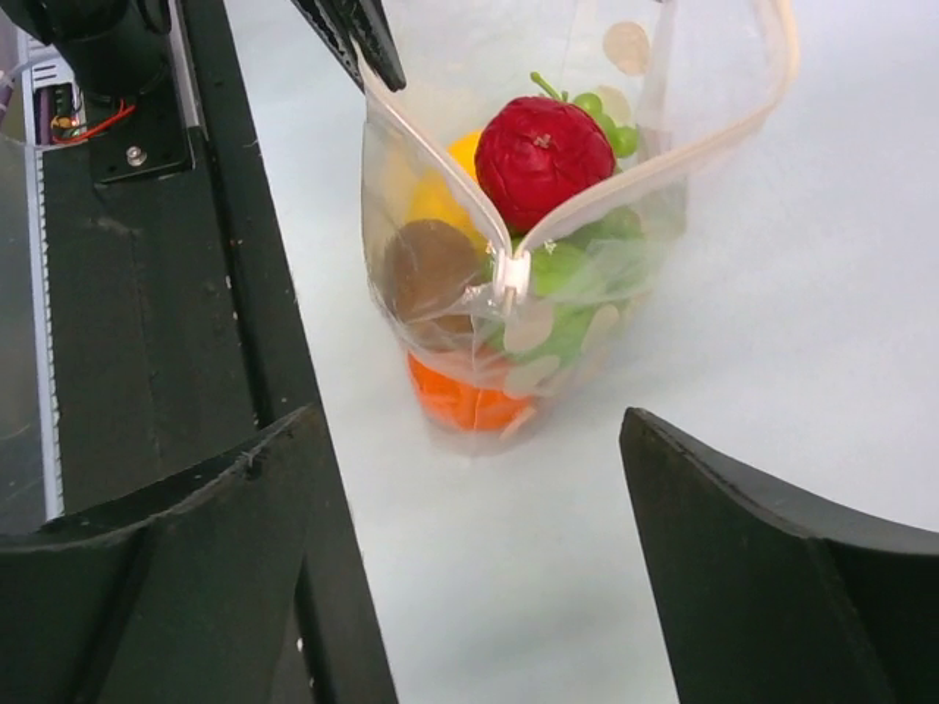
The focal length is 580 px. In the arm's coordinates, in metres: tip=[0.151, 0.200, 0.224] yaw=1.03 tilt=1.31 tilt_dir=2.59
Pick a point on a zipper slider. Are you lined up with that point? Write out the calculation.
Zipper slider: at (512, 273)
Going straight down, the gripper lands at: (462, 527)
Offset right in the picture ≈ 0.014 m
Offset up in the picture ≈ 0.058 m
Picture right, in the arm's axes = (cos(yaw), sin(yaw)) = (cos(1.03), sin(1.03)) = (0.515, 0.857)
Picture up, in the arm's axes = (-sin(yaw), cos(yaw)) = (-0.857, 0.515)
Move = offset right · picture right + offset up · picture up = 0.014 · (0.515, 0.857) + 0.058 · (-0.857, 0.515) = (-0.042, 0.042) m
New position = tip + move = (0.151, 0.200) + (-0.042, 0.042) = (0.109, 0.242) m
Distance to move = √((-0.042)² + 0.042²) = 0.059 m
Lined up (within 0.02 m)? 0.059 ≥ 0.02, so no
